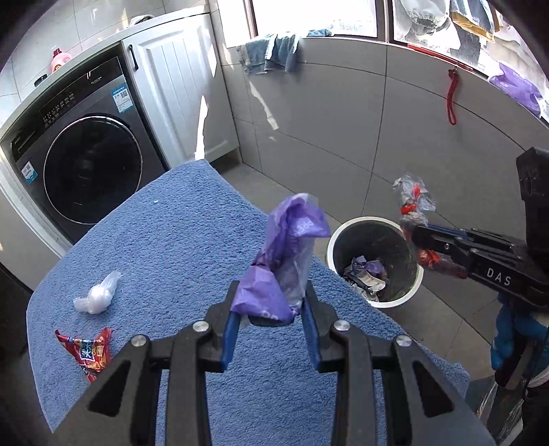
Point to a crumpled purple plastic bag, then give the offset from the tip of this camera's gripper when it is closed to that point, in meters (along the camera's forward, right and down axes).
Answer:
(290, 247), offset (-0.033, 0.009, -0.027)

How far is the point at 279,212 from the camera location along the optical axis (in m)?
0.10

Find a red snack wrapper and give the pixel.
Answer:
(89,351)

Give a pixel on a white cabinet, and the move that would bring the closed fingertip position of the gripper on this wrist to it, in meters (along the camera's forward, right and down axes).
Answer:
(178, 92), offset (0.581, -0.406, -0.643)

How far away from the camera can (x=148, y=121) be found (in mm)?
699

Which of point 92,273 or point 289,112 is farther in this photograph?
point 289,112

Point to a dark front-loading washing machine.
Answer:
(82, 164)

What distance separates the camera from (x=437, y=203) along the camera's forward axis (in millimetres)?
449

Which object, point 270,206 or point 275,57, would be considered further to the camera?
point 270,206

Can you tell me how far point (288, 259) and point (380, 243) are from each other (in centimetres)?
56.0

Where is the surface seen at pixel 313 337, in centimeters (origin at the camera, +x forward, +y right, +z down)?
(7.6, 1.7, 4.3)

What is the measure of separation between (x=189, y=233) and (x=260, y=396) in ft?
0.74

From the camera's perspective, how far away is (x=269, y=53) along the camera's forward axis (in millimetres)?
498

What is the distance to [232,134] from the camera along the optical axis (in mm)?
1049

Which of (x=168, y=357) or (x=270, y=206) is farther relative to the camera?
(x=270, y=206)

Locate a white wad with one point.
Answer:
(97,293)

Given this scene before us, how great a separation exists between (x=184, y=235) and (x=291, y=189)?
79.2 centimetres

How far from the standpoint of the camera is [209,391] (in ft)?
0.51

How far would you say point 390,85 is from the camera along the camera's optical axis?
35.5cm

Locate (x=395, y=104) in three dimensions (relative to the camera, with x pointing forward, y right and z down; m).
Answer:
(0.383, 0.304, -0.310)

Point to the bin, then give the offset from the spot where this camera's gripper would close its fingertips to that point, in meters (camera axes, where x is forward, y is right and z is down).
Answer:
(373, 260), offset (0.468, 0.318, 0.057)

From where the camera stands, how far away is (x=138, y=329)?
20.0 cm

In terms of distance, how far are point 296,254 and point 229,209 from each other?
219 millimetres
